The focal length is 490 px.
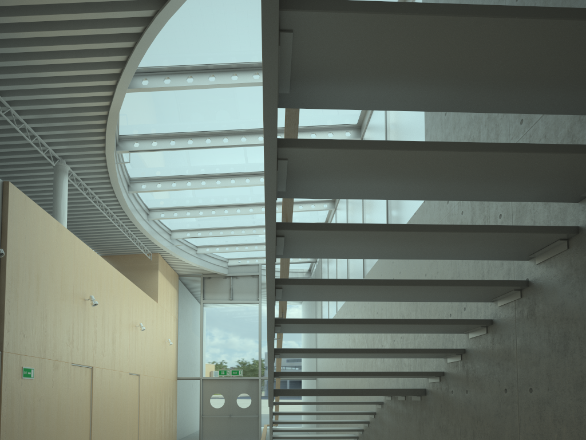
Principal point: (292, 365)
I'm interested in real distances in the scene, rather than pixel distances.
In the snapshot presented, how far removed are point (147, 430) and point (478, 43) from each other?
12.1 m

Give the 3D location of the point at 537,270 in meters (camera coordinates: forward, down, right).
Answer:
(2.80, -0.55, 1.41)

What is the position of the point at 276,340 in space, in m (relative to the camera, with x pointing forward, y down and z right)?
(16.67, -0.86, -0.58)

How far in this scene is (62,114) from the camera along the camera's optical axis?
6.52 m

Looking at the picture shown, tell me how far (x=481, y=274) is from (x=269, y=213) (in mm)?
2031

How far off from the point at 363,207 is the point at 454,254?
5913 millimetres

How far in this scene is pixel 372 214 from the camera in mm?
7511

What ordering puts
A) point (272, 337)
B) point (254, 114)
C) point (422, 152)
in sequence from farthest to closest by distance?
point (254, 114)
point (272, 337)
point (422, 152)

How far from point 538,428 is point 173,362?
46.0 ft

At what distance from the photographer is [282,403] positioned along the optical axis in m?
6.60

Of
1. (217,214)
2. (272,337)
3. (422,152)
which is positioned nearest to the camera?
(422,152)

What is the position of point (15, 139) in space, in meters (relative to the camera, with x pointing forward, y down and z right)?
(7.09, -3.29, -4.05)

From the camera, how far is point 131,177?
9732 millimetres

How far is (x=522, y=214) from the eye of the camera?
9.76 ft

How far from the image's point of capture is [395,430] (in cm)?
600

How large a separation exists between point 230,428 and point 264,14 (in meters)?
15.5

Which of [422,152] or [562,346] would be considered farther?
[562,346]

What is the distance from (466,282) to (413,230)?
2.25ft

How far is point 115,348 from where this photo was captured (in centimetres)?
987

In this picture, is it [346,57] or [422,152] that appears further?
[422,152]

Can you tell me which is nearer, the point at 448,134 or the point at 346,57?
the point at 346,57

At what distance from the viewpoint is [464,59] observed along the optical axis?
63.8 inches

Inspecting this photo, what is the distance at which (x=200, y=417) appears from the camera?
53.6ft
